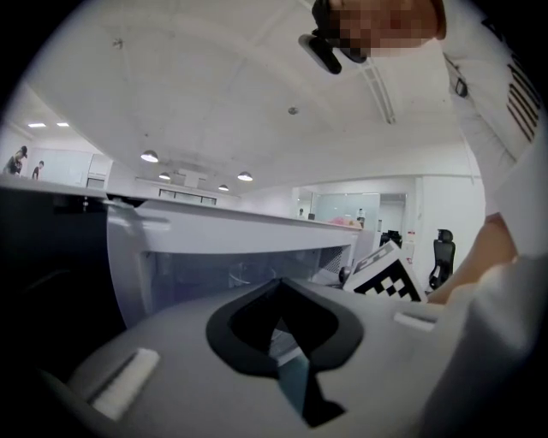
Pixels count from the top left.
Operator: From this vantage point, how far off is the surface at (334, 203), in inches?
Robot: 194.5
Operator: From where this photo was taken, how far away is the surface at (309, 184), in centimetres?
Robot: 372.2
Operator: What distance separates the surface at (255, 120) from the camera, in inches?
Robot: 120.4
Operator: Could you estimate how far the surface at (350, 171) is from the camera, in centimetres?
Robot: 273.0
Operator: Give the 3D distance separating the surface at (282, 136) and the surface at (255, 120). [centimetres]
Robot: 101.5
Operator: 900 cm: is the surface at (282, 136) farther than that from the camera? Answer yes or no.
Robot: no
